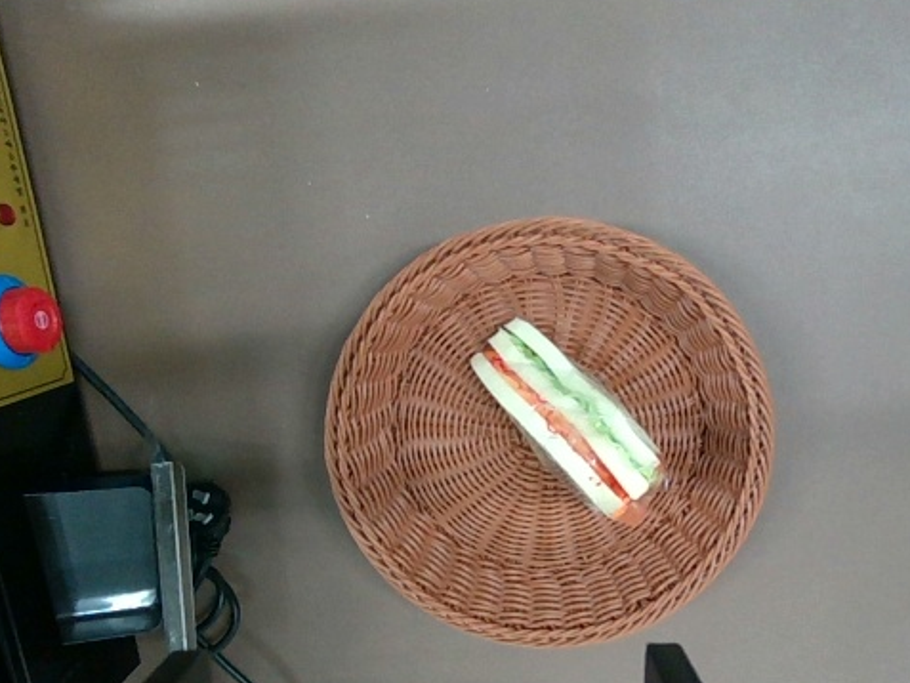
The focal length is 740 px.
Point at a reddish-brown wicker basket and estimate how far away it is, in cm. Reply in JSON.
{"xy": [409, 495], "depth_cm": 53.7}
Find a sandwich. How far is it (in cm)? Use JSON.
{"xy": [571, 418], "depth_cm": 43.8}
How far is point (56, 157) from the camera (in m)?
0.499
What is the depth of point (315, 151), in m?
0.495
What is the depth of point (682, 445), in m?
0.525
